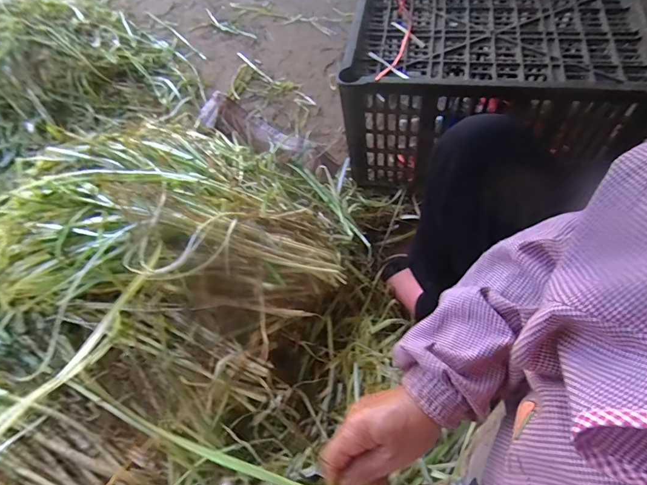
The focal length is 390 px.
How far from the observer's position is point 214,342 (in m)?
0.578

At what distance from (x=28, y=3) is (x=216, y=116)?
739 mm

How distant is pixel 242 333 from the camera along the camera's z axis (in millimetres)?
574

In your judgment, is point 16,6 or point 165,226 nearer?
point 165,226

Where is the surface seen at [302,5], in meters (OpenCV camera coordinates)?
(-0.065, -0.754, 1.221)

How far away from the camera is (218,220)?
57.7cm

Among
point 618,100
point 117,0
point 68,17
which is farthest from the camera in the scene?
point 117,0

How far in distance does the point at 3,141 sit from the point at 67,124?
0.498 feet

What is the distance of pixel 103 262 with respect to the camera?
0.563 metres

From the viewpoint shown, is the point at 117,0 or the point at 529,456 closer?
the point at 529,456

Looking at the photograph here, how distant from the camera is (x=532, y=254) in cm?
30.3

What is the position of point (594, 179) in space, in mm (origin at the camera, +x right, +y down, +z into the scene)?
(487, -113, 675)

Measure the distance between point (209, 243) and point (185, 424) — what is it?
10.04 inches

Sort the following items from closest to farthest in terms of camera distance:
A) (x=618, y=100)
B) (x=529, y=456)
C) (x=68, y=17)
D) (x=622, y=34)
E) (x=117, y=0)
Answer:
(x=529, y=456)
(x=618, y=100)
(x=622, y=34)
(x=68, y=17)
(x=117, y=0)

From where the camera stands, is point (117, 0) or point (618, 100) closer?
point (618, 100)

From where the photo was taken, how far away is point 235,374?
563mm

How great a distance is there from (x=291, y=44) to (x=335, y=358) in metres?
0.922

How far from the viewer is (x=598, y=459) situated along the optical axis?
180 mm

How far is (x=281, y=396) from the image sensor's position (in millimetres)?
555

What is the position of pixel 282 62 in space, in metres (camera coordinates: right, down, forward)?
(-0.116, -0.510, 1.097)

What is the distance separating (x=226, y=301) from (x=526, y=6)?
2.397 feet

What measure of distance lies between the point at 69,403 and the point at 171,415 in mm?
154

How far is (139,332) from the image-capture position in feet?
1.922
